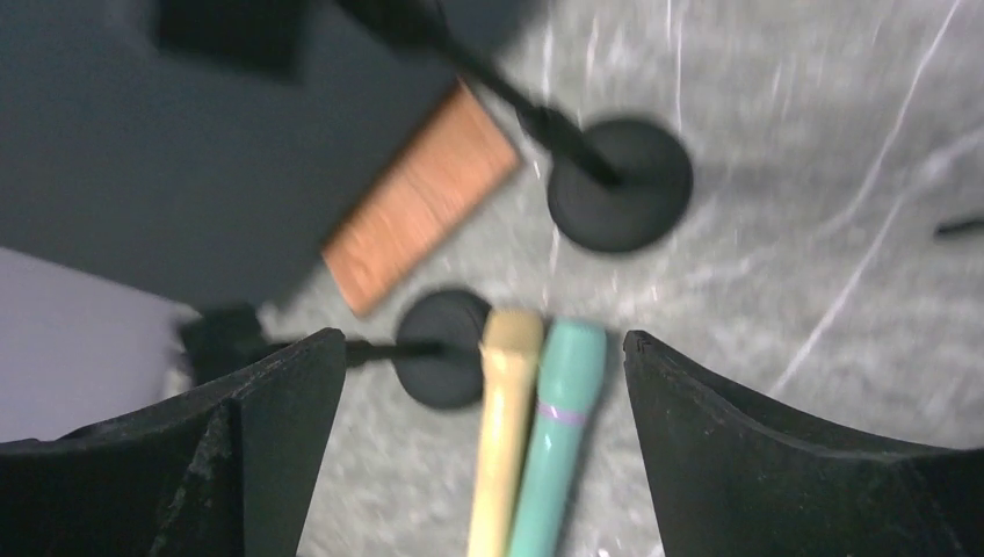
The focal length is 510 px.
How far is it from the wooden board at 460,159 over to the mint-green microphone at 572,362?
(a) 20.5 cm (b) 10.3 cm (c) 5.2 cm (d) 40.9 cm
Answer:
a
In the real world, how long is the wooden board?
(a) 31.4 cm (b) 21.8 cm
Answer:
b
From this vantage point, how far off is the mint-green microphone?
(a) 34.9 cm (b) 12.7 cm (c) 24.9 cm (d) 17.8 cm
Answer:
a
